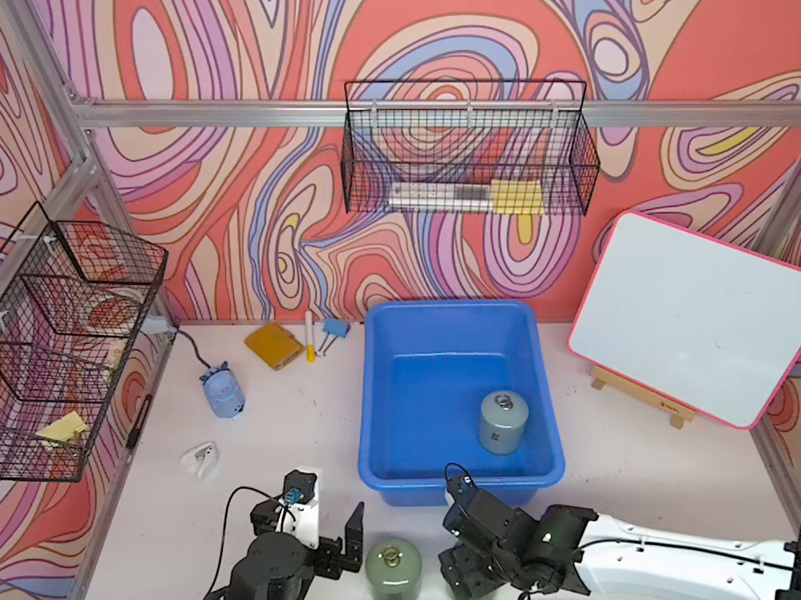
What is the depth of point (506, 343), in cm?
113.5
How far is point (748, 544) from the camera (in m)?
0.49
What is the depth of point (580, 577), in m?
0.57
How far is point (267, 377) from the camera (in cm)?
114.7
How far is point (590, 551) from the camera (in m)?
0.55
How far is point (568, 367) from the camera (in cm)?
112.9
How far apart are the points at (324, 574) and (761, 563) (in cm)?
46.8
